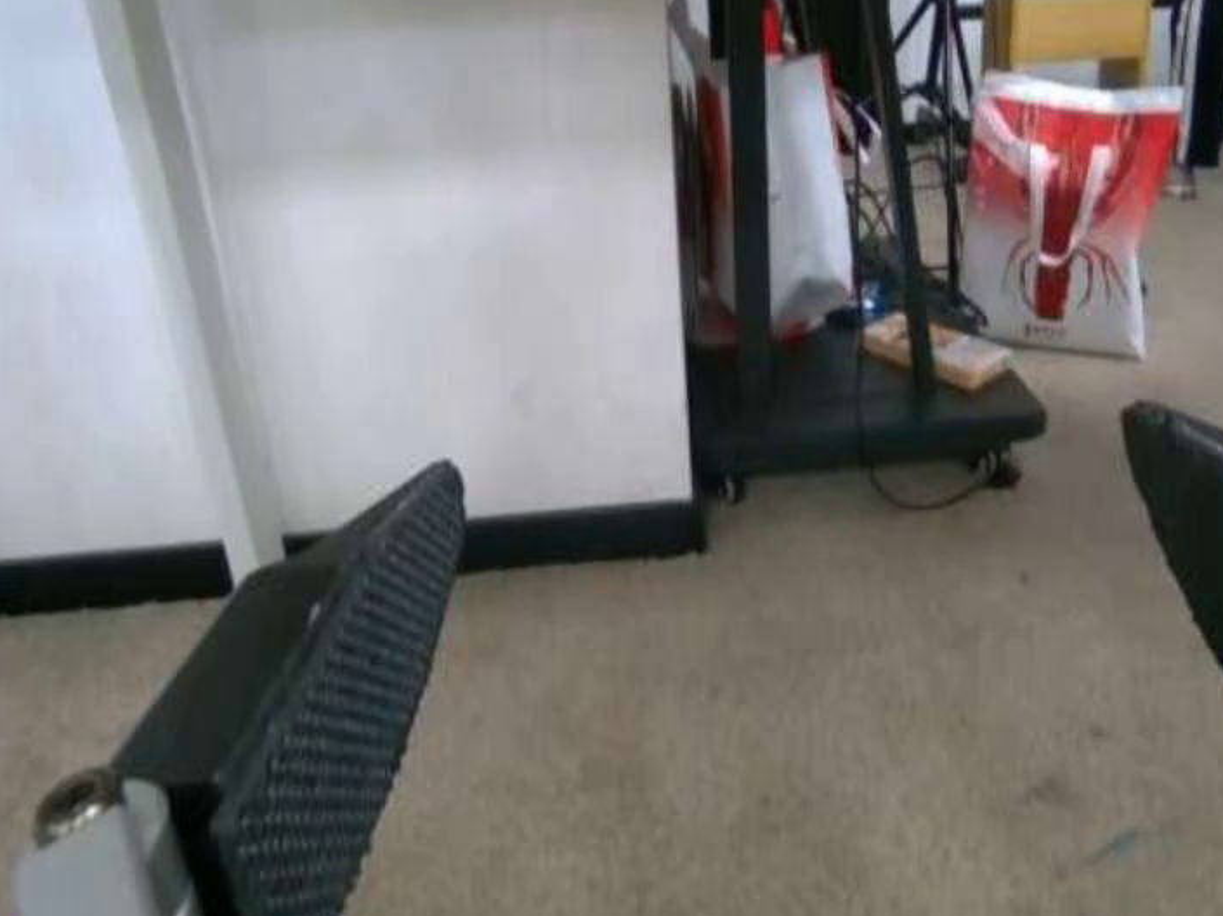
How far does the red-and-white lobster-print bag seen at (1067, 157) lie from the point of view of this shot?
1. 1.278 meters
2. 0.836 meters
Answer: 1
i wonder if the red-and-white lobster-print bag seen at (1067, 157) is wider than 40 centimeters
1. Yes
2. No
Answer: 2
